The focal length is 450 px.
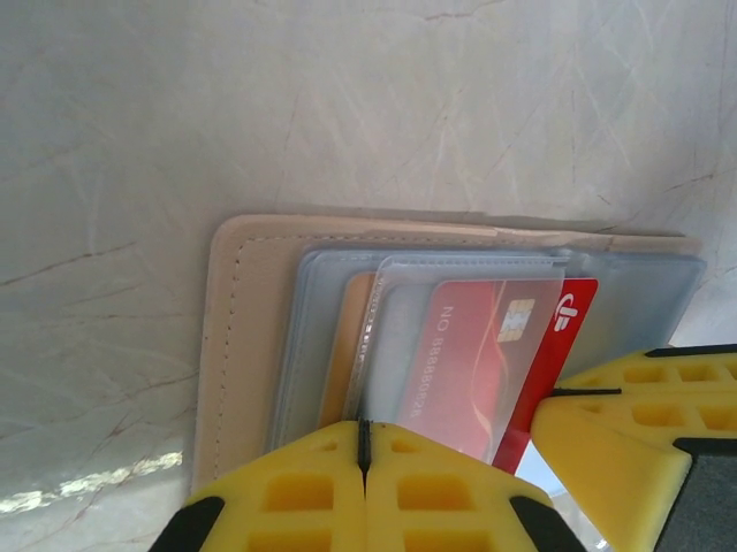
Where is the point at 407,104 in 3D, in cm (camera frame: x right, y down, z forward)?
(0.8, -2.9, 7.6)

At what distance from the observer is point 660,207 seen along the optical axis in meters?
0.13

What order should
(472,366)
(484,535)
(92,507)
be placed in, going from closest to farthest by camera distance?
(484,535), (92,507), (472,366)

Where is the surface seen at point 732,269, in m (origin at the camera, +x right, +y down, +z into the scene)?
(0.152, -0.003, 0.183)

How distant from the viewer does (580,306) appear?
11.6cm

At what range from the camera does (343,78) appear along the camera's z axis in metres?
0.07

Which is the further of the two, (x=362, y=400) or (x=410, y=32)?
(x=362, y=400)

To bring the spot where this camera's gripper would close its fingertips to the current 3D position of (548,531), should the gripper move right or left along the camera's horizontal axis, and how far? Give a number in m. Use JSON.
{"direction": "right", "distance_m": 0.022}

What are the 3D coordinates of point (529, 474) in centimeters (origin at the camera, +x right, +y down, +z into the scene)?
(5.4, 6.3, 14.4)

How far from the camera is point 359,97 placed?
0.232 feet

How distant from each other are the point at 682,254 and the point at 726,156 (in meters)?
0.03

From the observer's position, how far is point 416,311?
90 mm

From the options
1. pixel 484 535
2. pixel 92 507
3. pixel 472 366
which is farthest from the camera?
pixel 472 366

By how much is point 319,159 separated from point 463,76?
3.0 cm

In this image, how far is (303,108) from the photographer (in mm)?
67

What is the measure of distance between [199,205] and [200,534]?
4.3 cm

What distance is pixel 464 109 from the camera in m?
0.08

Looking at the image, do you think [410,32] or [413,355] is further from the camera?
[413,355]

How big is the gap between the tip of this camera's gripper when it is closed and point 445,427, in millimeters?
26

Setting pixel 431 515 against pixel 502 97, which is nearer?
pixel 431 515

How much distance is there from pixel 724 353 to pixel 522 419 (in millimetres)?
59

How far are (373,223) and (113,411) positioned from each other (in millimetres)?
54

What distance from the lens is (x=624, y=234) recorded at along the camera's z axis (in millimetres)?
128

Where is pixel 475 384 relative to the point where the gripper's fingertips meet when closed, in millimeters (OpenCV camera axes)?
(26, -10, 15)

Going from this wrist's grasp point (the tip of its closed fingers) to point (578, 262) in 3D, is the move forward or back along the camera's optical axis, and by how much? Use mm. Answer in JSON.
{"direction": "forward", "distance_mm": 21}

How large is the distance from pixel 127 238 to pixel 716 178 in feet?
0.55

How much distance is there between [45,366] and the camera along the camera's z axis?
0.214 feet
